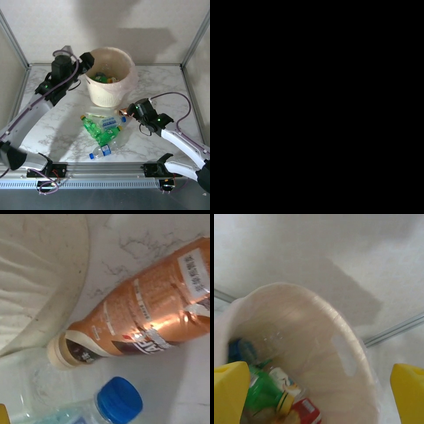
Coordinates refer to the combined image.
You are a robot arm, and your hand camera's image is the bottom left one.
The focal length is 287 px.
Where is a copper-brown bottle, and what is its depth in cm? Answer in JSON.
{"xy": [161, 312], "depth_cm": 17.6}
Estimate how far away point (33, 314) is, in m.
0.23
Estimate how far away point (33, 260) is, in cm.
20.8
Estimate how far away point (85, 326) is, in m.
0.22
